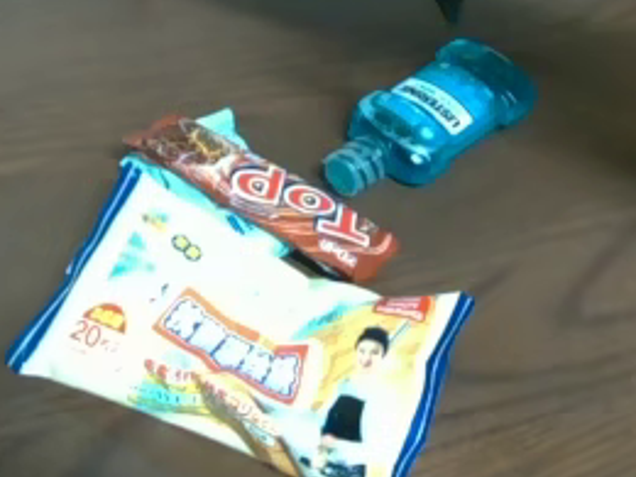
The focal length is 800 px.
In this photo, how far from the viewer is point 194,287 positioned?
433 mm

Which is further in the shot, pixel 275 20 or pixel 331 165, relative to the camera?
pixel 275 20

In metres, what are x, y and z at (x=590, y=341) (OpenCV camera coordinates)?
(0.164, 0.062, 0.498)

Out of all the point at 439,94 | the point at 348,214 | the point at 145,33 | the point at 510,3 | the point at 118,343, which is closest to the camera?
the point at 118,343

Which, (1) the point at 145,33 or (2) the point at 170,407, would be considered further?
(1) the point at 145,33

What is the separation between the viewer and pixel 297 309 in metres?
0.44

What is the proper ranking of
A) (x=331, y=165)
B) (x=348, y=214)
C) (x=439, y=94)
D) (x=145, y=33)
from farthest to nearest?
1. (x=145, y=33)
2. (x=439, y=94)
3. (x=331, y=165)
4. (x=348, y=214)

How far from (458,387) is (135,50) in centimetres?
34.9

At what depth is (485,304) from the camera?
504 mm

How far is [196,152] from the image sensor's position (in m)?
0.49

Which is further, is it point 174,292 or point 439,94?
point 439,94

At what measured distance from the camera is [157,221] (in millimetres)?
447

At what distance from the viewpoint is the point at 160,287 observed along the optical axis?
1.397ft

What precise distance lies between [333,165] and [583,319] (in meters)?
0.18

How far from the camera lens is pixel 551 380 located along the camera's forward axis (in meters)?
0.48

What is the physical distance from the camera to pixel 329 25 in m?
0.65

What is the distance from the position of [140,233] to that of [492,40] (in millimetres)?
370

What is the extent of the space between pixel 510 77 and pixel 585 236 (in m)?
0.13

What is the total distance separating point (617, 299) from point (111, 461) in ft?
1.07

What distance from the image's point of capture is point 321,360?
0.41 m

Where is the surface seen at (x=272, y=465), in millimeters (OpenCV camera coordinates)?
(-25, 119, 416)

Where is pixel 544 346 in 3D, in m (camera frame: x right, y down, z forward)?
(0.134, 0.064, 0.491)

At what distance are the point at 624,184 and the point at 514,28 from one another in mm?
177
